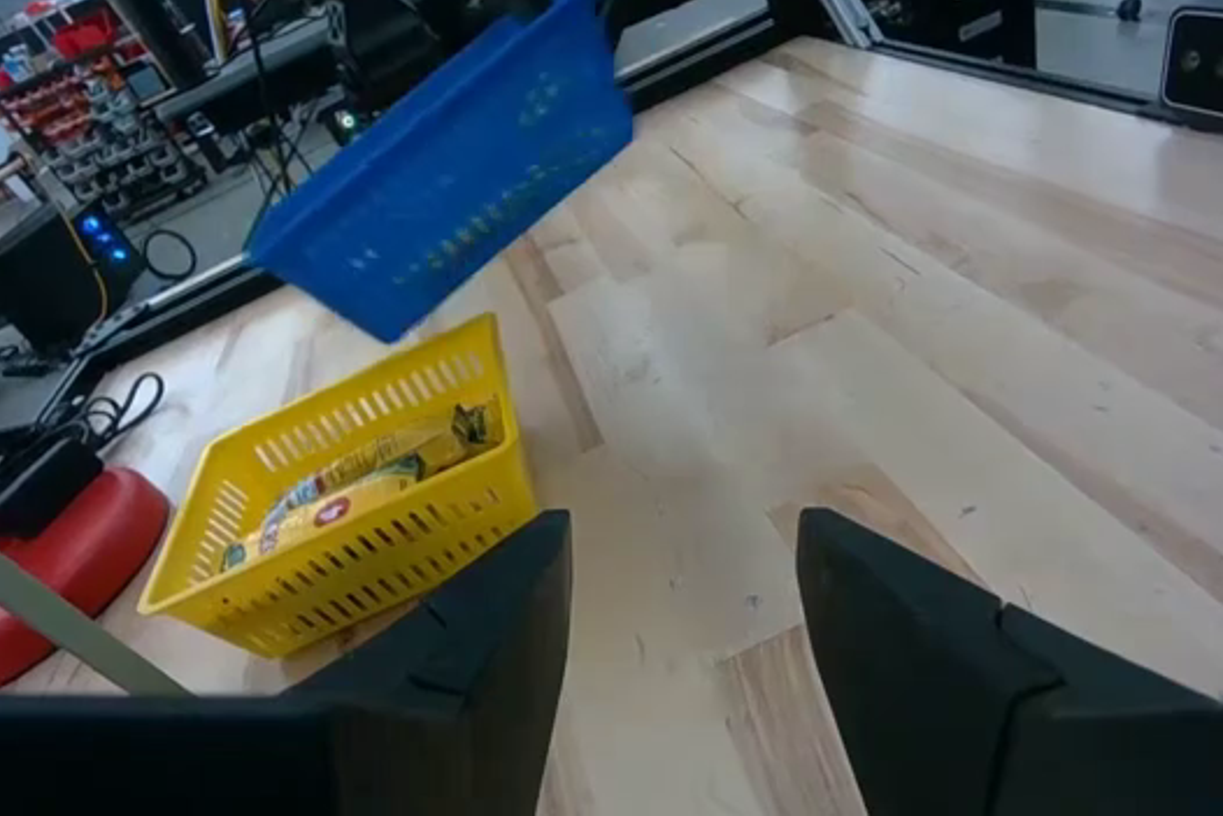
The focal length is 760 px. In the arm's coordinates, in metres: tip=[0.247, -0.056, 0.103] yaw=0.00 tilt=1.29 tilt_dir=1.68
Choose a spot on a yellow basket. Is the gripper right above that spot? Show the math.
Yellow basket: pixel (377, 559)
Where the gripper would land: below the picture
Gap right in the picture ≈ -0.146 m
Gap up in the picture ≈ 0.116 m
Picture right, in the arm's axes = (cos(yaw), sin(yaw)) = (cos(0.00), sin(0.00)) = (1.000, 0.000)
Picture up, in the arm's axes = (-sin(yaw), cos(yaw)) = (0.000, 1.000)
Move = gap right × picture right + gap up × picture up = -0.146 × (1.000, 0.000) + 0.116 × (0.000, 1.000) = (-0.146, 0.116) m
Target = tip + move = (0.247, -0.056) + (-0.146, 0.116) = (0.101, 0.060) m
Distance to move = √((-0.146)² + 0.116²) = 0.186 m
Lined up (within 0.02 m)? 0.186 ≥ 0.02, so no
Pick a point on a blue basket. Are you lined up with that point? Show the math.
Blue basket: pixel (498, 138)
Where the gripper would land: below the picture
Gap right in the picture ≈ -0.050 m
Gap up in the picture ≈ 0.184 m
Picture right, in the arm's axes = (cos(yaw), sin(yaw)) = (cos(0.00), sin(0.00)) = (1.000, 0.000)
Picture up, in the arm's axes = (-sin(yaw), cos(yaw)) = (0.000, 1.000)
Move = gap right × picture right + gap up × picture up = -0.050 × (1.000, 0.000) + 0.184 × (0.000, 1.000) = (-0.050, 0.184) m
Target = tip + move = (0.247, -0.056) + (-0.050, 0.184) = (0.197, 0.128) m
Distance to move = √((-0.050)² + 0.184²) = 0.191 m
Lined up (within 0.02 m)? 0.191 ≥ 0.02, so no
